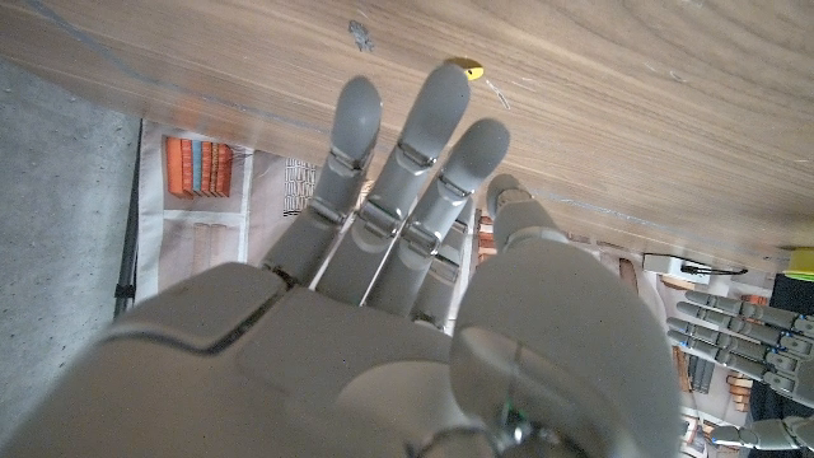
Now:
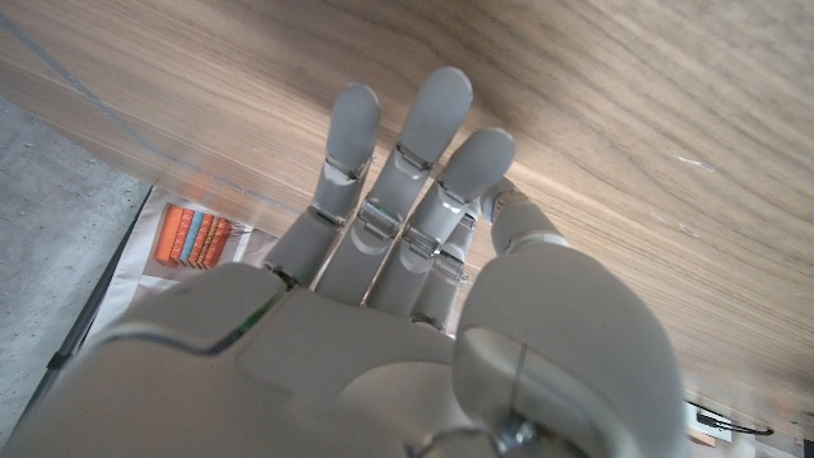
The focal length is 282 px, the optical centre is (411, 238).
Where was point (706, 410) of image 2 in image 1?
[691, 261]
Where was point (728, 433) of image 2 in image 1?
[706, 277]
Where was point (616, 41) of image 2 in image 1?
out of view
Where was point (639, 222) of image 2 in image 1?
[632, 75]
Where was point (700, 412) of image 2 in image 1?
[684, 264]
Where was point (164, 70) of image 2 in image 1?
out of view
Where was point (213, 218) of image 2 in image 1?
[211, 145]
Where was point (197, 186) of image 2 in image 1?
[189, 110]
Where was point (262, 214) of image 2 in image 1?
[261, 131]
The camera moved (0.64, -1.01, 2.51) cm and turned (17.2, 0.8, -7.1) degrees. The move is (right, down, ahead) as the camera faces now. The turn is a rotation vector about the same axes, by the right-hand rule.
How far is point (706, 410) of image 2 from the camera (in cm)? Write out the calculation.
In image 1: (691, 261)
Lens distortion: small, but non-square pixels can throw off triangulation
Depth ≈ 66.2 cm
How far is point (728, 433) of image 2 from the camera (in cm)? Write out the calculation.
In image 1: (706, 277)
Lens distortion: small, but non-square pixels can throw off triangulation
Depth ≈ 65.2 cm
